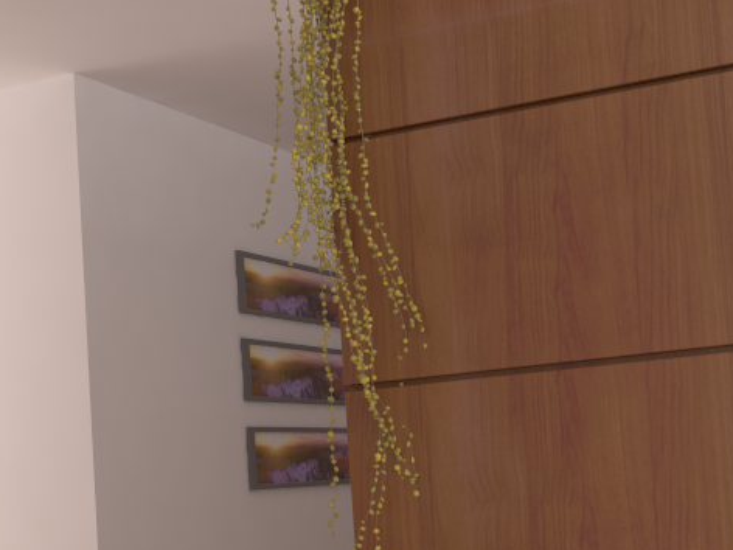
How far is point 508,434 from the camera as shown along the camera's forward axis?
2063 mm

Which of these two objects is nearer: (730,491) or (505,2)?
(730,491)

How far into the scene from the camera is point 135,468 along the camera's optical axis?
474cm

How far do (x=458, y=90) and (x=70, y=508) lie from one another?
2.85 meters

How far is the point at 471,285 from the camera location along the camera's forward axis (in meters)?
2.12

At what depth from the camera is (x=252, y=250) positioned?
5.62 metres

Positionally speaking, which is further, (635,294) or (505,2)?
(505,2)

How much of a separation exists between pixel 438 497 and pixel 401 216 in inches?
17.6

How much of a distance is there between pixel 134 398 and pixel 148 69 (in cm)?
112

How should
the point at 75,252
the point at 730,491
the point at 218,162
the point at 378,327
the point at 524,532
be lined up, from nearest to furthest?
the point at 730,491
the point at 524,532
the point at 378,327
the point at 75,252
the point at 218,162

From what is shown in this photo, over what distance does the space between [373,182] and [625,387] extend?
53cm

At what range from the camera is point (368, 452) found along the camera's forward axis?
7.11 ft

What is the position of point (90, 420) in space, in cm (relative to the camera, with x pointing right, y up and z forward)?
(-91, -48, 456)

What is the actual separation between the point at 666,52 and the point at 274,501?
3.79 metres

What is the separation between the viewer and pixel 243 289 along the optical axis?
216 inches

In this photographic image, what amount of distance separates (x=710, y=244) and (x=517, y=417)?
0.38m

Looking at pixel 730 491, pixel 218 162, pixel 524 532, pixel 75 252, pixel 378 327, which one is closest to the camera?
pixel 730 491

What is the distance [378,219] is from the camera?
7.23 feet

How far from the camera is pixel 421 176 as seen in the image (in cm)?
218

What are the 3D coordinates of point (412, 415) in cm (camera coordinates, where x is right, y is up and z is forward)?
(7, -22, 214)

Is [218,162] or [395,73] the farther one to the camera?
[218,162]

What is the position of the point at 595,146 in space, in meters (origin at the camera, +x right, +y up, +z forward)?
(0.34, 0.19, 2.05)

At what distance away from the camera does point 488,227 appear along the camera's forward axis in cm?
212
